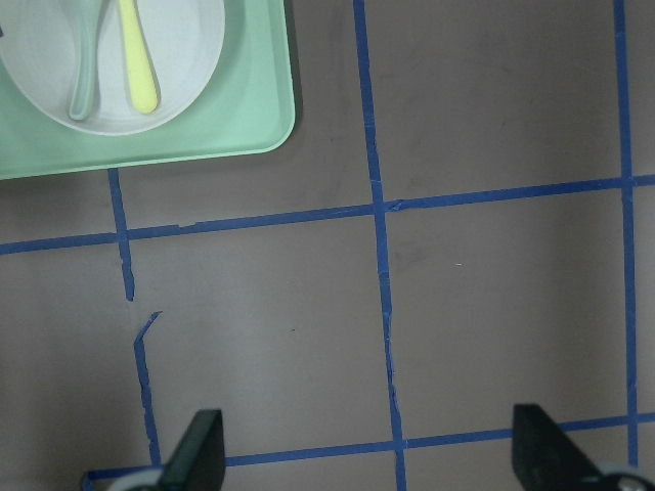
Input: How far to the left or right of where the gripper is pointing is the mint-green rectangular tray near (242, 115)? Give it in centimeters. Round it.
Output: 9 left
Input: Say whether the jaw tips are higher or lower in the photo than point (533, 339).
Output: lower
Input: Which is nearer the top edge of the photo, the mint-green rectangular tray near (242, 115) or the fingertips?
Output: the mint-green rectangular tray near (242, 115)
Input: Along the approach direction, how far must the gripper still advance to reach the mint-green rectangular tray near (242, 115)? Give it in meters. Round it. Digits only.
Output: 0.29
